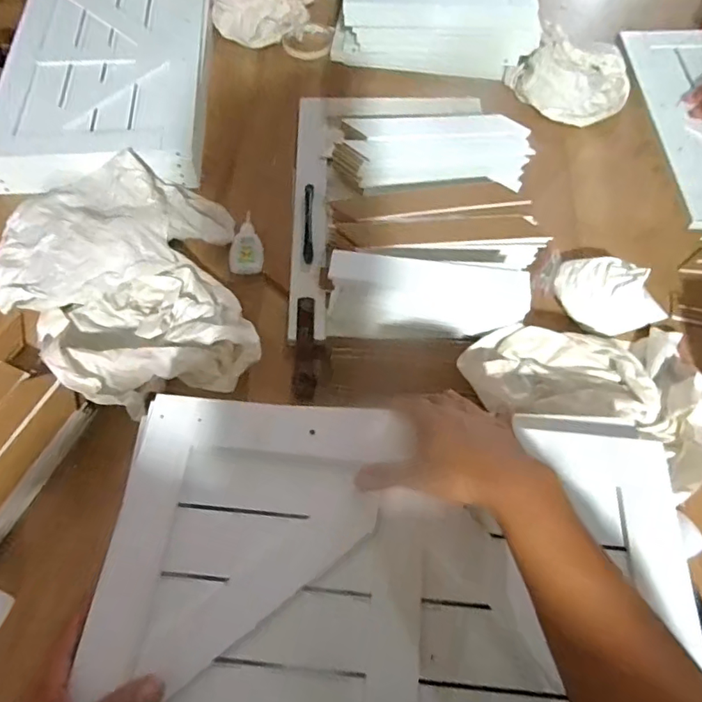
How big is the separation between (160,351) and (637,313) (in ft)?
1.780

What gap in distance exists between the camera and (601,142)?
734 millimetres

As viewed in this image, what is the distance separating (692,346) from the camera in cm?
57.7

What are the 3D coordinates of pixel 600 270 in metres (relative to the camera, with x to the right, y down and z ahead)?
(0.293, -0.093, 0.582)

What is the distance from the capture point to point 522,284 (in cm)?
51.5

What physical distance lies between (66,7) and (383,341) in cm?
74.6

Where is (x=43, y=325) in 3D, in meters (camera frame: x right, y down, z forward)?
(-0.349, -0.028, 0.567)

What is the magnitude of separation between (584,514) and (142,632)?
1.090ft

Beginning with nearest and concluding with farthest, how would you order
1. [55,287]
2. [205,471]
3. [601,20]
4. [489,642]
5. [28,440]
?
1. [489,642]
2. [205,471]
3. [28,440]
4. [55,287]
5. [601,20]

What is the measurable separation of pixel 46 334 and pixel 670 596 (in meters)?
0.640

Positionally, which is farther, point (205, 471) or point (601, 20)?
point (601, 20)

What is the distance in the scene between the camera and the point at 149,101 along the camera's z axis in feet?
2.311

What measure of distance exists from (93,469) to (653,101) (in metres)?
0.925

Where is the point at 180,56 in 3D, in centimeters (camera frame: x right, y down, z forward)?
(-25.3, -43.6, 74.7)

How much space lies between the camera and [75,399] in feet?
1.680

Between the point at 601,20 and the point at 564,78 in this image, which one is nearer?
the point at 564,78

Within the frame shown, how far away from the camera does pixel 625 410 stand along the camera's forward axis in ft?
1.552

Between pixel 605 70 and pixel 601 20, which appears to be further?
pixel 601 20

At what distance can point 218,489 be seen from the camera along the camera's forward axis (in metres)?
0.388

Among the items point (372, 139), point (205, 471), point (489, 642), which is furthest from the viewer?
point (372, 139)

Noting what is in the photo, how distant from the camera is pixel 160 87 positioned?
2.347 ft

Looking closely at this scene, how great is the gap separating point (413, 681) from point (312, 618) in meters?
0.078

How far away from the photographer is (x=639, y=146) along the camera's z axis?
730 millimetres
